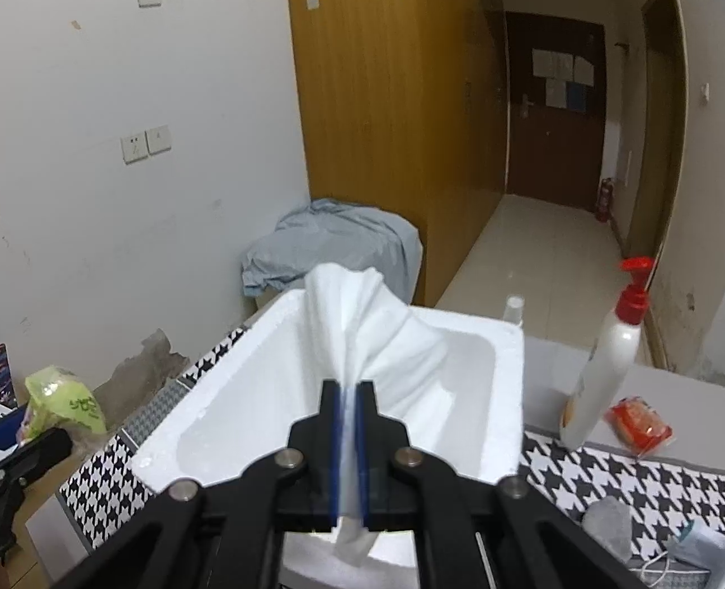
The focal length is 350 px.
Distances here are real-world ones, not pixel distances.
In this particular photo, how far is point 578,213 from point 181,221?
136.99 inches

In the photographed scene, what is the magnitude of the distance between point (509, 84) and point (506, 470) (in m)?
3.752

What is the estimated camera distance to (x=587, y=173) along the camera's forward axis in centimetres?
281.9

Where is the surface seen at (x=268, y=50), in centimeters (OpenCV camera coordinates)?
(-36.6, -99.5, 109.6)

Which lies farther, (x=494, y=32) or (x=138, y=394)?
(x=494, y=32)

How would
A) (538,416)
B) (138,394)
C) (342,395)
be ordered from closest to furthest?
(342,395), (538,416), (138,394)

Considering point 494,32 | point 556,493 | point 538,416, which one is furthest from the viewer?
point 494,32

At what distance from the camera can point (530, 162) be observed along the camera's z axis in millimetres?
3113

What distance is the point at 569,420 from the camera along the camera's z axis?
27.1 centimetres

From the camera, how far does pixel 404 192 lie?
1350mm

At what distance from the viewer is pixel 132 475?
0.885ft

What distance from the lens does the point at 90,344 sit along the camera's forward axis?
80.6 centimetres

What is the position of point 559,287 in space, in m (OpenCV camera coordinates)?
(1.213, -0.050, 1.867)

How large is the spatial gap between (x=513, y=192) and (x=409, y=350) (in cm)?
379.9

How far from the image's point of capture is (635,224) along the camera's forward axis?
1.961m

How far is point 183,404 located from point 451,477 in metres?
0.153

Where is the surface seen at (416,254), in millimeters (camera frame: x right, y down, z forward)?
(219, -161, 1376)

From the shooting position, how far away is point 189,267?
3.609 feet

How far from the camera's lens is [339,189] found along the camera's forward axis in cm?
149.9

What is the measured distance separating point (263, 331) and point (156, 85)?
104.3 cm

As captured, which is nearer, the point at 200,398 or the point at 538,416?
the point at 200,398

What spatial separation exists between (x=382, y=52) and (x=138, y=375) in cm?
147.0

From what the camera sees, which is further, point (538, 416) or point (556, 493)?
point (538, 416)
